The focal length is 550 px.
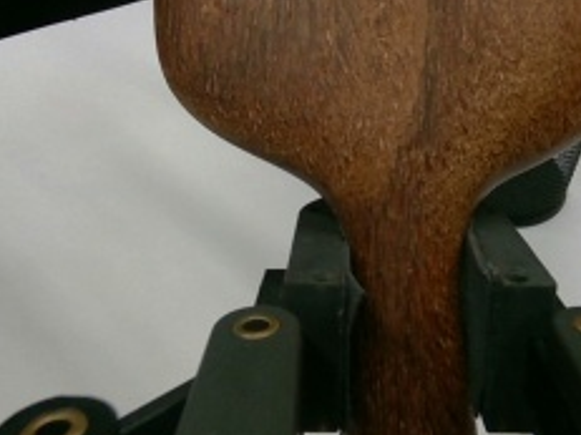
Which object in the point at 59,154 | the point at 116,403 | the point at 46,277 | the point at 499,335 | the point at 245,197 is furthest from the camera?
the point at 59,154

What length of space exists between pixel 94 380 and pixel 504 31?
0.212m

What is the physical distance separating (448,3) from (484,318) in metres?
0.046

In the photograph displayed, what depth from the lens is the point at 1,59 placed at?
441 millimetres

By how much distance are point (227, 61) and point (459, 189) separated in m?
0.040

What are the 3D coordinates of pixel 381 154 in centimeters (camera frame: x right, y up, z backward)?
(1.4, 0.9, -8.1)

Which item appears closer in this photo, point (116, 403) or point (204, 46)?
point (204, 46)

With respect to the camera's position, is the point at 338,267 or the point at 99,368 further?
the point at 99,368

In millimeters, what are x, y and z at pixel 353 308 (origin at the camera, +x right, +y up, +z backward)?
(9, -13, -77)

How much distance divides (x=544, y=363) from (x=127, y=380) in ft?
0.651

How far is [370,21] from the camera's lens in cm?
8.0

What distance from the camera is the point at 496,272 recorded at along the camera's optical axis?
0.071 metres

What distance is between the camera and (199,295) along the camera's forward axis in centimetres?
26.4

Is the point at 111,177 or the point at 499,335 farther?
the point at 111,177

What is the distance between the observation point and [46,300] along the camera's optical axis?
265 millimetres

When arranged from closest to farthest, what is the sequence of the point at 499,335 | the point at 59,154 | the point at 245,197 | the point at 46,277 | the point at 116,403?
the point at 499,335 → the point at 116,403 → the point at 46,277 → the point at 245,197 → the point at 59,154

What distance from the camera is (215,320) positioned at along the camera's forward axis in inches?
9.95

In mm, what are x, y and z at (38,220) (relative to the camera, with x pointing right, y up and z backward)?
(-132, -1, -306)

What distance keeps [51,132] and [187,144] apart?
8.8 cm

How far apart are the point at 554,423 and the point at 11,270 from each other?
0.891 ft

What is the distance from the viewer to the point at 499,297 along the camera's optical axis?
68 mm

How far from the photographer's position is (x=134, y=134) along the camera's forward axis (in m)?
0.364

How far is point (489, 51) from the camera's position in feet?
0.256
